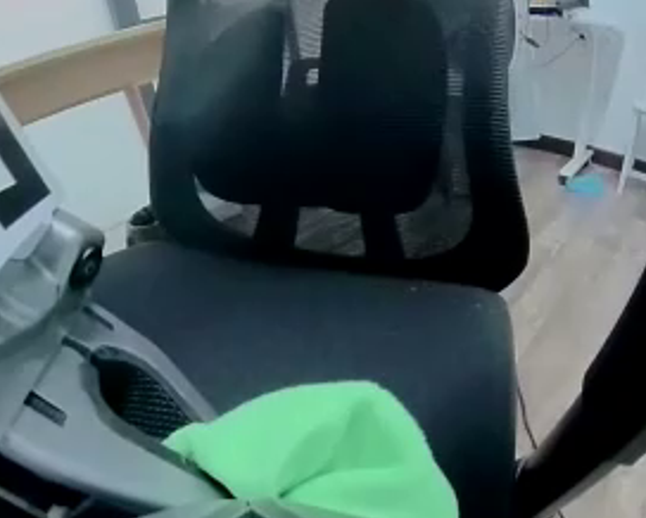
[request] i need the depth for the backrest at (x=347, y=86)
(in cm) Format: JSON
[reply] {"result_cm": 36.4}
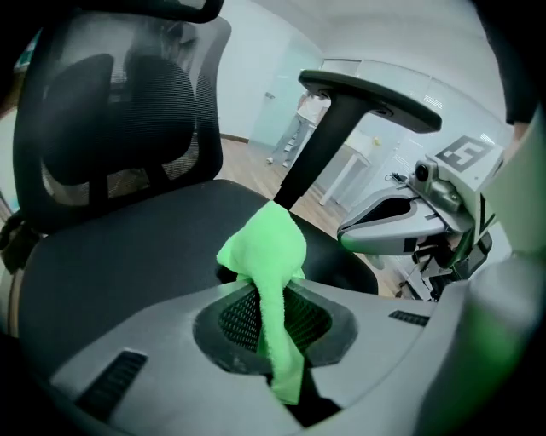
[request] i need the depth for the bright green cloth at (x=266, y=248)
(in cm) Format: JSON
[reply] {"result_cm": 9.9}
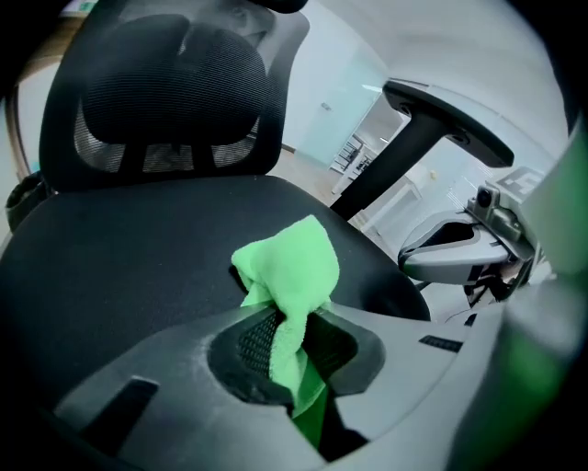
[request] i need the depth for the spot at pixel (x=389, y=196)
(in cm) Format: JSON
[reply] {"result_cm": 172.3}
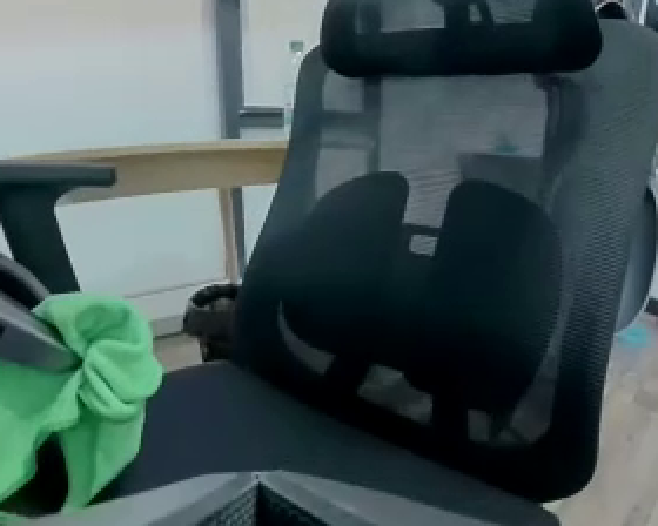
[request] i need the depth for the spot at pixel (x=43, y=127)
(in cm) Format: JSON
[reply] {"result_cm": 116.3}
